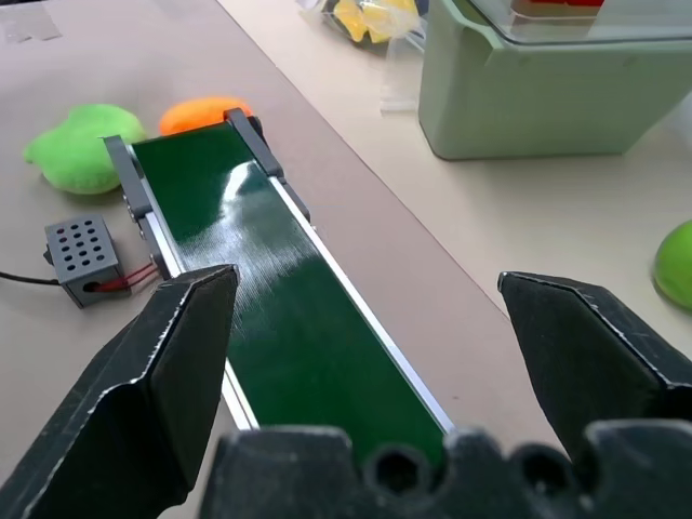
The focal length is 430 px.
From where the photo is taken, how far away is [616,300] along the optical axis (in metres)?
0.071

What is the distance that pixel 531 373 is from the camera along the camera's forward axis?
90 millimetres

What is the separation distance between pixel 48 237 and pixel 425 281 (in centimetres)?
27.4

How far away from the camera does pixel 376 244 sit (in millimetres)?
363

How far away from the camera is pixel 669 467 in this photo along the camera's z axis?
47 mm

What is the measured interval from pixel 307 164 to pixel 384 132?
0.334 feet

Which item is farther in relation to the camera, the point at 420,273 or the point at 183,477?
the point at 420,273

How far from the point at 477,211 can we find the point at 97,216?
316 mm

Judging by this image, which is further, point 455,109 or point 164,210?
point 455,109

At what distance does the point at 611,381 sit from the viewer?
0.214ft

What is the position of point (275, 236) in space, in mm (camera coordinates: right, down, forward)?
(-43, -14, 280)

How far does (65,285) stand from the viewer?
10.69 inches

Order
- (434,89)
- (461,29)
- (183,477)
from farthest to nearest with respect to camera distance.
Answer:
(434,89) → (461,29) → (183,477)

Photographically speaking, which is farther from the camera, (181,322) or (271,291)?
(271,291)

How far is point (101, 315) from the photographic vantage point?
11.45 inches

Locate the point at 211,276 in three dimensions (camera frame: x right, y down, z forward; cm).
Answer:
(-2.5, 0.4, 8.4)

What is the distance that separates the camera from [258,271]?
258mm

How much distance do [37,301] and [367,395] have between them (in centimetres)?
24.2

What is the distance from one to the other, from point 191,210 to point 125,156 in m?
0.073

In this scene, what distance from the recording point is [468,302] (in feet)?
1.093

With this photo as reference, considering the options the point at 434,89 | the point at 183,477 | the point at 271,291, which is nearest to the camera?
the point at 183,477

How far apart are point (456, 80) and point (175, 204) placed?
0.245 metres

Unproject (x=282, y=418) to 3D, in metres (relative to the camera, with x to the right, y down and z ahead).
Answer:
(-0.027, 0.076, 0.201)
